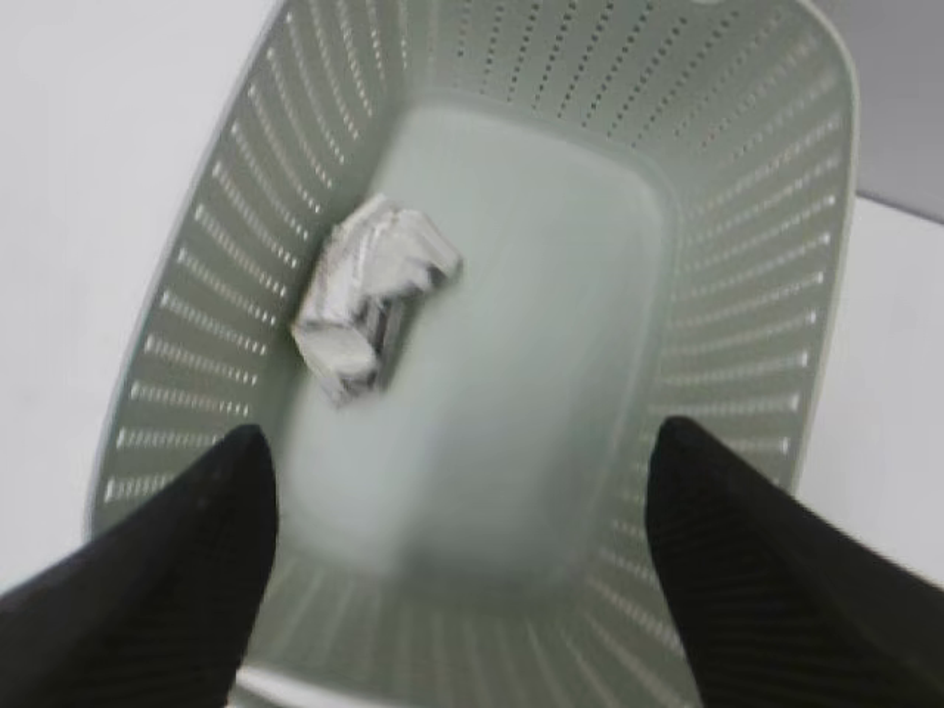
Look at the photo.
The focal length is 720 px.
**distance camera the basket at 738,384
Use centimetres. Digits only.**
19.9

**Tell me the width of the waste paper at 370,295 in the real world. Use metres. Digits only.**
0.037

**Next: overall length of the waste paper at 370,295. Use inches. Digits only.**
2.6

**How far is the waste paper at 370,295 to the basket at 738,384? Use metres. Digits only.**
0.120

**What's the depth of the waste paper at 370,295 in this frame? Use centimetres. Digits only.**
24.5

